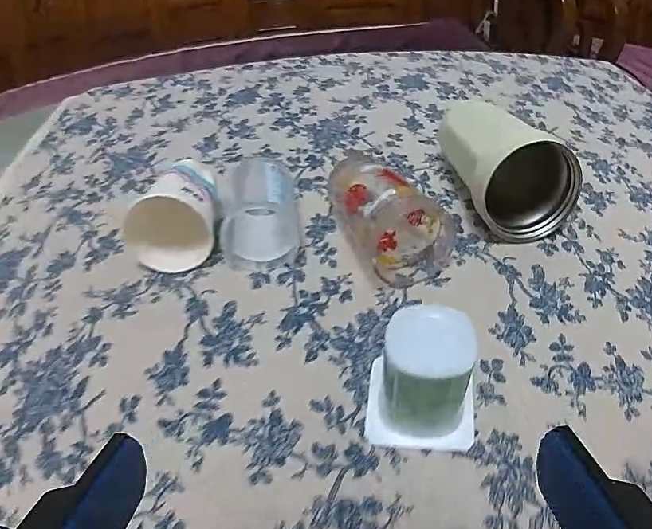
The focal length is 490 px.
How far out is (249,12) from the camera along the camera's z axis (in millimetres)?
1252

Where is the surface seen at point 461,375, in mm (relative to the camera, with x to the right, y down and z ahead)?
(64, 52, 222)

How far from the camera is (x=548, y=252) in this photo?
0.369m

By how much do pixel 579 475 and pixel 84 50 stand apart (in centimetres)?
157.4

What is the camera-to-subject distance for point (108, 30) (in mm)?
1237

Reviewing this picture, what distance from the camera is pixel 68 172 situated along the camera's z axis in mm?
524

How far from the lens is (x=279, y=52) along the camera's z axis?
112.3 cm

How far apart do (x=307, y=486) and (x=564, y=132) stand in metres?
0.502

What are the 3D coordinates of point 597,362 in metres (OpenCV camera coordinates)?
(0.181, 0.063, 0.287)

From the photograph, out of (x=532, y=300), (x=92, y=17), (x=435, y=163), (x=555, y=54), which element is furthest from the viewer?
(x=92, y=17)

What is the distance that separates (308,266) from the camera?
0.371 m

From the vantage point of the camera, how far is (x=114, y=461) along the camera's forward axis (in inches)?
3.74

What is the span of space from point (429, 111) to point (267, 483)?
0.477m

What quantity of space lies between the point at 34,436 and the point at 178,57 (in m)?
1.156

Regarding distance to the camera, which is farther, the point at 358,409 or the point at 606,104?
the point at 606,104

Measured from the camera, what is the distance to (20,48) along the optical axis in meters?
1.226

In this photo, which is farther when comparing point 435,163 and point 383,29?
point 383,29

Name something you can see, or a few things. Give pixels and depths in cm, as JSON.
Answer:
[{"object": "tablecloth", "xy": [264, 472], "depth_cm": 25.0}, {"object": "inverted green cup", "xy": [427, 373], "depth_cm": 22.2}, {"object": "table", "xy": [264, 520], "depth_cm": 22.8}]
